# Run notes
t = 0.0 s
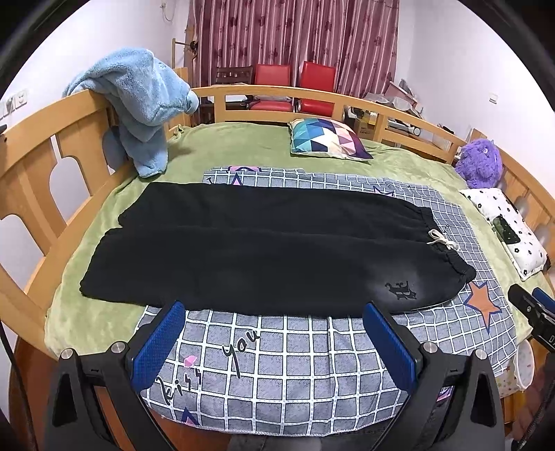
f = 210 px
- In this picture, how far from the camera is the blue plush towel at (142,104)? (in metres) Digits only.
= 0.440
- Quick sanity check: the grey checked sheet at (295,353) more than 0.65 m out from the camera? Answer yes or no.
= No
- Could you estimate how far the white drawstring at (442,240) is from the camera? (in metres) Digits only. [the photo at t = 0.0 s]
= 0.469
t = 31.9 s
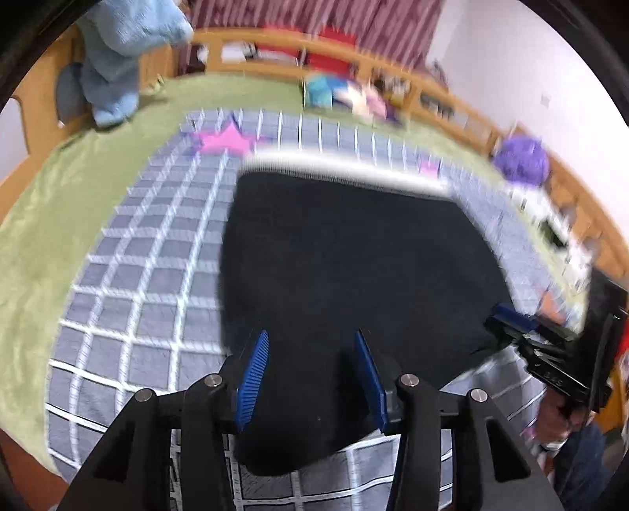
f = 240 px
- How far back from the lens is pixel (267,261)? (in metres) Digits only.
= 0.185
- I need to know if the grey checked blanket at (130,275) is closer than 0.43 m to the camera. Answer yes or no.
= Yes
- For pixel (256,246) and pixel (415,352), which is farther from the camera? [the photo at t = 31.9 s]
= pixel (256,246)
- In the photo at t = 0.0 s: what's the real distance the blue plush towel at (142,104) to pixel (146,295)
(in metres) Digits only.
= 0.530
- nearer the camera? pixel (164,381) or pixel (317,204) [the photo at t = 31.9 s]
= pixel (164,381)
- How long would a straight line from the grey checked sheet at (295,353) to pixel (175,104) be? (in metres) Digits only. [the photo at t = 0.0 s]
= 0.785
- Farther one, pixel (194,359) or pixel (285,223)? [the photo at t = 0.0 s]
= pixel (285,223)
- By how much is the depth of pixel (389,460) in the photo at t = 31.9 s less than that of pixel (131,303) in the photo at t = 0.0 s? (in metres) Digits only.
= 0.187
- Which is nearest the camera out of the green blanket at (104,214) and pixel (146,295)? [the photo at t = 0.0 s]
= pixel (146,295)
